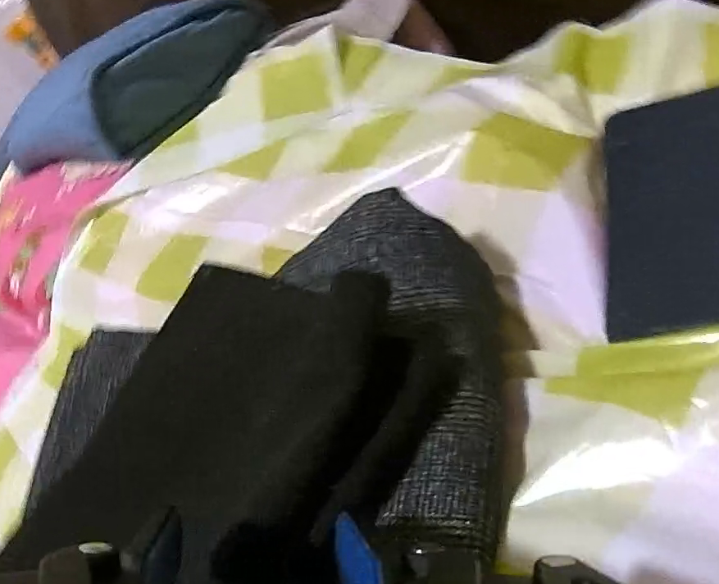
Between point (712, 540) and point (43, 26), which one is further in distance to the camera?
point (43, 26)

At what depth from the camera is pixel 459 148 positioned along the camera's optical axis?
313 millimetres

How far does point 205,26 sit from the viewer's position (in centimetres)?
51.5

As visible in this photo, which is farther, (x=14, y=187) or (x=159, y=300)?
(x=14, y=187)

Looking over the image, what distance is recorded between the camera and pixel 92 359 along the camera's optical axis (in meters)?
0.289

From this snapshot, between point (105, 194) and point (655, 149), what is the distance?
454 mm

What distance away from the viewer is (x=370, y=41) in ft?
1.605

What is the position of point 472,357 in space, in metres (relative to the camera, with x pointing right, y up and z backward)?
(0.039, -0.021, -0.206)

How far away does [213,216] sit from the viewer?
0.421 m

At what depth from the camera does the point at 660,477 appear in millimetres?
151

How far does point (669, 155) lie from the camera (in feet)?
0.828

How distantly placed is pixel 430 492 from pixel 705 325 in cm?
10.7

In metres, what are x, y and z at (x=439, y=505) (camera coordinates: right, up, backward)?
(0.025, -0.062, -0.172)

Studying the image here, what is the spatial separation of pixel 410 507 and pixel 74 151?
49.7cm

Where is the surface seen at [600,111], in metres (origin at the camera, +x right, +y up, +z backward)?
(0.137, 0.104, -0.317)

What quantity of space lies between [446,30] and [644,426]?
0.460 meters

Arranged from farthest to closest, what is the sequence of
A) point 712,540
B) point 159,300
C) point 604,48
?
point 159,300, point 604,48, point 712,540

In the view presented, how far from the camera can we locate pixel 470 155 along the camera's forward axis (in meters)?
0.306

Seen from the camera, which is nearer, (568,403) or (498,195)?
(568,403)

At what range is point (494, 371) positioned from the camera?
209 millimetres

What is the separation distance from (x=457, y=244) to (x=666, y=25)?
208 millimetres

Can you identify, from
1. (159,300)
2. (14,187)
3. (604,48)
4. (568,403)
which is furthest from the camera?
(14,187)

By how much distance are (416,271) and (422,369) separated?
0.163 feet
